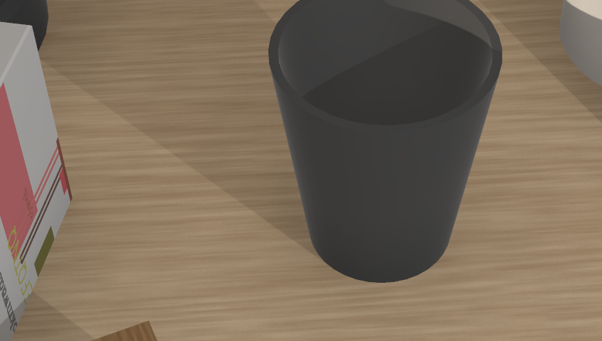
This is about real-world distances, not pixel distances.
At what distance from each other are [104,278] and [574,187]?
6.66 inches

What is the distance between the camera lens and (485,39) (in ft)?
1.296

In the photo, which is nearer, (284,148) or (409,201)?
(409,201)

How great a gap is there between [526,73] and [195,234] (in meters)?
0.148

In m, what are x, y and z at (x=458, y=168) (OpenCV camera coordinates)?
(0.048, -0.001, 0.395)

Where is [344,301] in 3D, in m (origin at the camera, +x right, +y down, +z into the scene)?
(0.015, 0.044, 0.428)

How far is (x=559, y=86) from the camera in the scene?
49.6cm

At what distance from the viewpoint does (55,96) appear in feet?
1.639

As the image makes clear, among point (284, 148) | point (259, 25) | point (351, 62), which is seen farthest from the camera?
point (259, 25)

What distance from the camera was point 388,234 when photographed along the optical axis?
0.409 metres

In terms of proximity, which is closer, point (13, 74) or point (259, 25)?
point (13, 74)

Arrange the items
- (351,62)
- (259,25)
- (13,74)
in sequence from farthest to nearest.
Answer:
(259,25) > (351,62) > (13,74)

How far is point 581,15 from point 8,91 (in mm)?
220

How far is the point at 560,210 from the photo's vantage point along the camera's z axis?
0.453 m

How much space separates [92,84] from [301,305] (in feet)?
0.447

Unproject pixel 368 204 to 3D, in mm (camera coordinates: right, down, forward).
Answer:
(21, 11, 396)

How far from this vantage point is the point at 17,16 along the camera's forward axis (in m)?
0.489

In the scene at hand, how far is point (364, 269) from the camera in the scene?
42.8 centimetres

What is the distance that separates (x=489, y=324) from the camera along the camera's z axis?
0.420 meters

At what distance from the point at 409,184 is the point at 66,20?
204mm

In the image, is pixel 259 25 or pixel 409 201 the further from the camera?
pixel 259 25

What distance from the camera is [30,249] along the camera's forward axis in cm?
42.7

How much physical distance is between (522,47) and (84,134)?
0.176 meters
